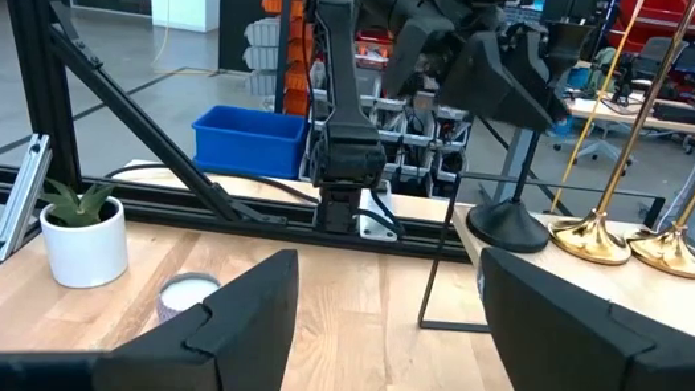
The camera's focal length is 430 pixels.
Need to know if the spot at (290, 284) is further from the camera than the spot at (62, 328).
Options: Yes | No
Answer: No
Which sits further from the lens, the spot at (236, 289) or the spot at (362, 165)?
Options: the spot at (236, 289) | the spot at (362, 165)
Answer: the spot at (362, 165)
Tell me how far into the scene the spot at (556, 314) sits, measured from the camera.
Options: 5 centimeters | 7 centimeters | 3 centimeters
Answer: 7 centimeters
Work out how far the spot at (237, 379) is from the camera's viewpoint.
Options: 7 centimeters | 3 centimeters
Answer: 7 centimeters
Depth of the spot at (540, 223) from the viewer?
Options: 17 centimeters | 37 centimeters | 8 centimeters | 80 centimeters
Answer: 37 centimeters
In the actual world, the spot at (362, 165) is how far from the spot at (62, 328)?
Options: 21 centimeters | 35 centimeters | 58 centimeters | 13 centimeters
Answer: 35 centimeters
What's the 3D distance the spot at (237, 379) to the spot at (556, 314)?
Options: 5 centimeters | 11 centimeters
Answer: 5 centimeters
